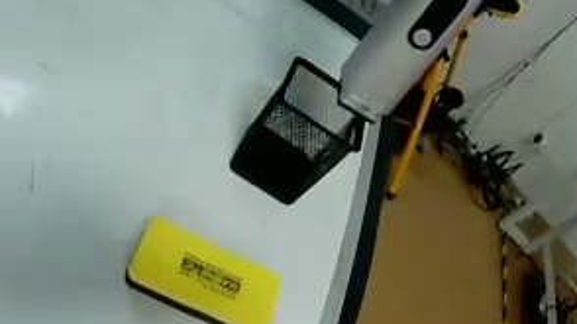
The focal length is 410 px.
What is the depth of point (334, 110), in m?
0.36
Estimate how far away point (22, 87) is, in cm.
32.8
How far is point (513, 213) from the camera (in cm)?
211.8
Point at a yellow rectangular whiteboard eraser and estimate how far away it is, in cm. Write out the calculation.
Pixel: (177, 268)
Opposite edges: (138, 248), (274, 314)
Size in pixels = √((274 − 138)² + (314 − 248)²) = 151 px
Physical size ≈ 10.7 cm
Distance from the camera = focal length × physical size / size in pixels = 410 × 10.7 / 151 = 29.1 cm
